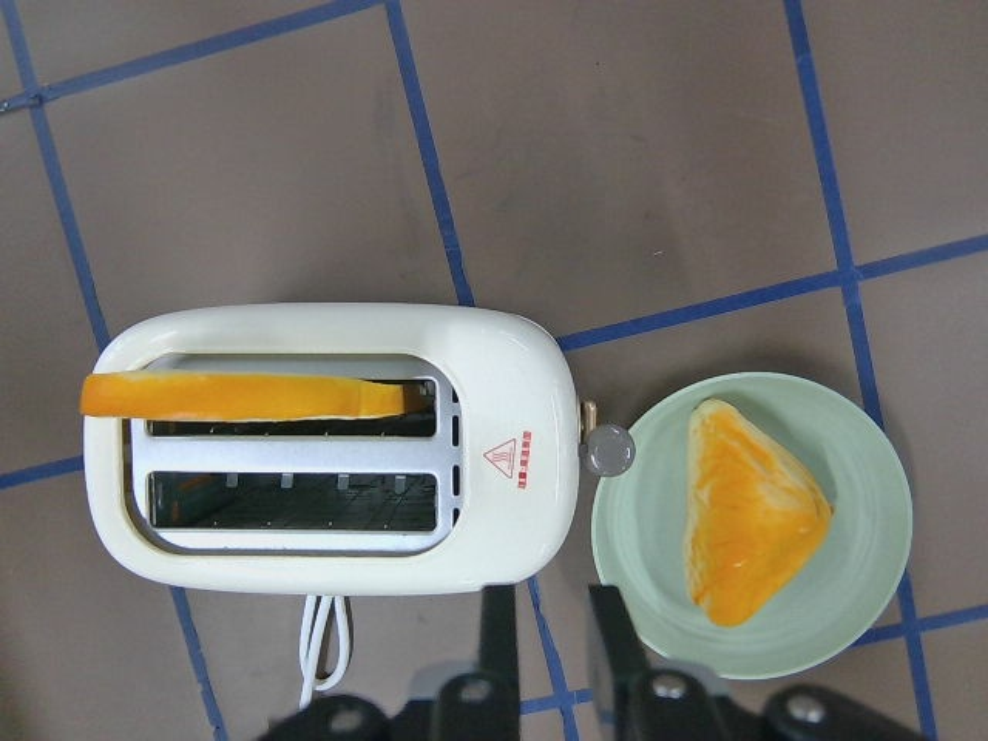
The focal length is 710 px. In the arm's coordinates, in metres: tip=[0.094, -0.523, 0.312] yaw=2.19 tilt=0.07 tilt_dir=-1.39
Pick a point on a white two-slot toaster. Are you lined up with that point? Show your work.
White two-slot toaster: at (508, 372)
Spot straight below the gripper: (549, 485)
Offset right in the picture ≈ -0.018 m
Offset up in the picture ≈ 0.049 m
Picture right, in the arm's axes = (cos(yaw), sin(yaw)) = (cos(2.19), sin(2.19)) = (-0.580, 0.814)
Picture up, in the arm's axes = (-sin(yaw), cos(yaw)) = (-0.814, -0.580)
Move = offset right * picture right + offset up * picture up = -0.018 * (-0.580, 0.814) + 0.049 * (-0.814, -0.580) = (-0.029, -0.043) m
Goal = tip + move = (0.094, -0.523) + (-0.029, -0.043) = (0.065, -0.566) m
Distance to move = sqrt((-0.029)^2 + (-0.043)^2) = 0.052 m
Lined up (within 0.02 m)? 0.052 >= 0.02, so no
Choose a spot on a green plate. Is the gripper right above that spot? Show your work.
Green plate: at (649, 541)
Spot straight below the gripper: (549, 485)
Offset right in the picture ≈ 0.066 m
Offset up in the picture ≈ -0.076 m
Picture right, in the arm's axes = (cos(yaw), sin(yaw)) = (cos(2.19), sin(2.19)) = (-0.580, 0.814)
Picture up, in the arm's axes = (-sin(yaw), cos(yaw)) = (-0.814, -0.580)
Move = offset right * picture right + offset up * picture up = 0.066 * (-0.580, 0.814) + (-0.076) * (-0.814, -0.580) = (0.024, 0.098) m
Goal = tip + move = (0.094, -0.523) + (0.024, 0.098) = (0.118, -0.425) m
Distance to move = sqrt(0.024^2 + 0.098^2) = 0.101 m
Lined up (within 0.02 m)? 0.101 >= 0.02, so no
